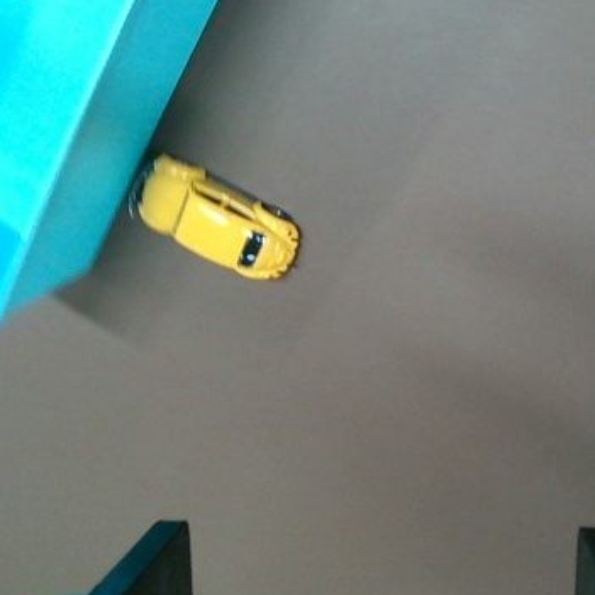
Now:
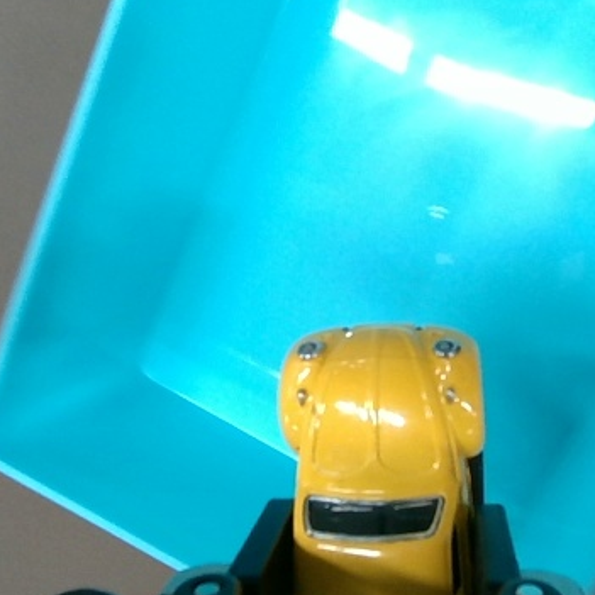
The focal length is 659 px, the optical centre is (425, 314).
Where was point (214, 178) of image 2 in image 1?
out of view
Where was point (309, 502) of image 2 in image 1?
moved
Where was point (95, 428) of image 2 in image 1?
out of view
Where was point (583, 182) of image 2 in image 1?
out of view
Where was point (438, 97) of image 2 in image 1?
out of view
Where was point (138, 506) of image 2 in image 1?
out of view
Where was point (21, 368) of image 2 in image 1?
out of view
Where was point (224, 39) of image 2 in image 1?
out of view
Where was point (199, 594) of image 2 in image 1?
on the gripper
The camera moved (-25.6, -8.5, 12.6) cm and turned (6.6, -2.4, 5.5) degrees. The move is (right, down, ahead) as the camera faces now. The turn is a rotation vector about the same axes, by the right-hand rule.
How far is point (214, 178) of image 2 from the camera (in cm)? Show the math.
In image 1: out of view, so can't triangulate
Depth by eye ≈ 33.1 cm
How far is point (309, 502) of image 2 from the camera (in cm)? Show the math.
In image 1: it moved, so can't triangulate
Depth by eye ≈ 14.3 cm
